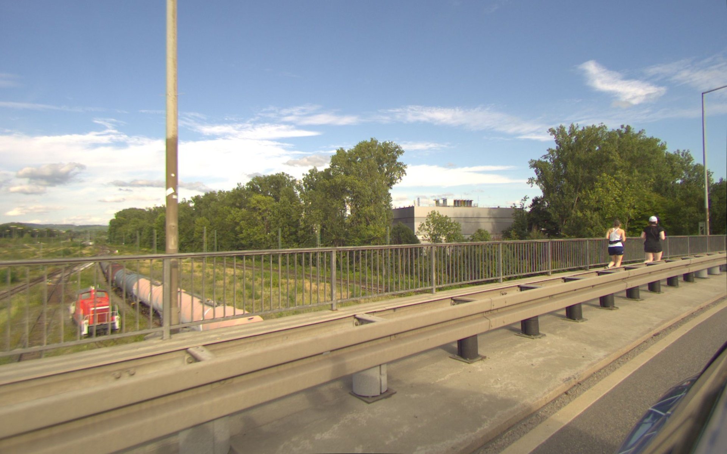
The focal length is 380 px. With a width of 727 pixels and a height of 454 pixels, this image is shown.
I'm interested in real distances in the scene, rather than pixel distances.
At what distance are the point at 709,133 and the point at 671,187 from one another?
6634 cm

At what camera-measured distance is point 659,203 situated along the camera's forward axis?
63.1m

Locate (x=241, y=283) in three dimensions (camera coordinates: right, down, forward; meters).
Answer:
(-19.99, 10.11, 64.34)

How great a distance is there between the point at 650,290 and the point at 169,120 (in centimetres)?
940

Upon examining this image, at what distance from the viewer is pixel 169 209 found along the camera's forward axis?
482cm

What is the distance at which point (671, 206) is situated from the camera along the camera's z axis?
6493cm

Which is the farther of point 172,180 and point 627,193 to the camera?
point 627,193

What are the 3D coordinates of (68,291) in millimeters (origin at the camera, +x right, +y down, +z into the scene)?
(-2985, 688, 3872)

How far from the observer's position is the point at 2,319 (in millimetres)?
44929

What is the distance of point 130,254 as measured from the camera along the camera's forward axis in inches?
166

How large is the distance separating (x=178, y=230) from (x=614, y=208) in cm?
6919

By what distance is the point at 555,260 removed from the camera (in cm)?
1082

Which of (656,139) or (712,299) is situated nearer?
(712,299)

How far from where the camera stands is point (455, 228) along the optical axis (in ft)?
231

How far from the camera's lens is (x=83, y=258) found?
3.95 m

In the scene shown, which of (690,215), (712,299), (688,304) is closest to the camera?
(688,304)

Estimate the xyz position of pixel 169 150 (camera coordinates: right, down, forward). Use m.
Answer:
(-2.43, -0.90, 4.84)

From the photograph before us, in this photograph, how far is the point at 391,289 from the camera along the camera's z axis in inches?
2566

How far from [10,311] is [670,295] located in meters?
66.3

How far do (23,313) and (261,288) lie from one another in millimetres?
30456

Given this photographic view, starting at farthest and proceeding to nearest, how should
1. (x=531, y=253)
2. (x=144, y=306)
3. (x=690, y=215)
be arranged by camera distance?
1. (x=690, y=215)
2. (x=144, y=306)
3. (x=531, y=253)

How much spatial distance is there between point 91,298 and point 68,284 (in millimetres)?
44461

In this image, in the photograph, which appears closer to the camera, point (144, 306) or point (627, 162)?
point (144, 306)
